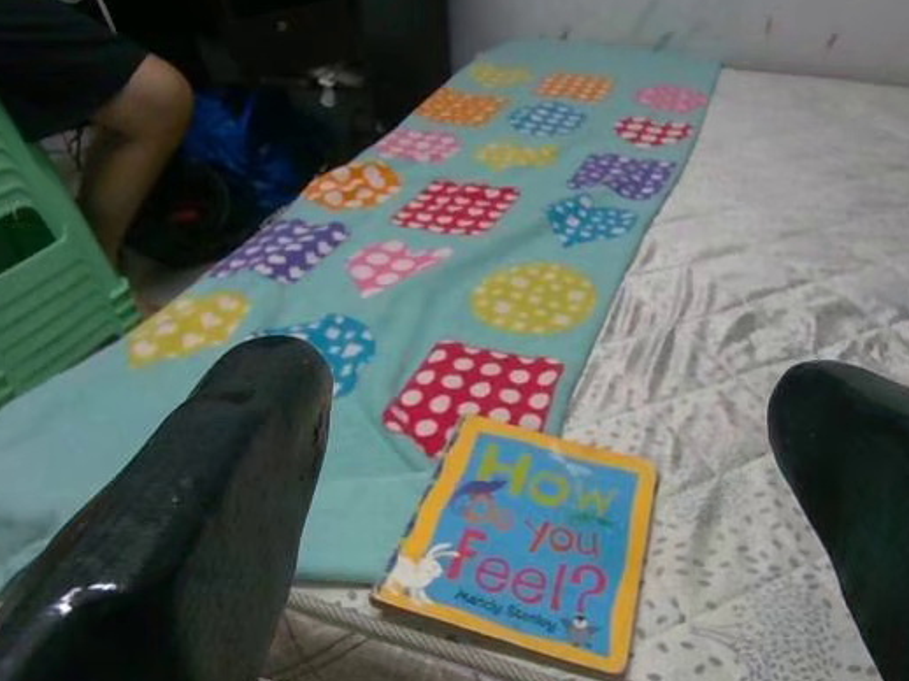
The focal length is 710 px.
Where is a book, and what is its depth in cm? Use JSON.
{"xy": [523, 548], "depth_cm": 52.6}
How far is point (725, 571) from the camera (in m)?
0.522
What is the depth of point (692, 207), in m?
0.983
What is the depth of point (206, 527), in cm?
6.3
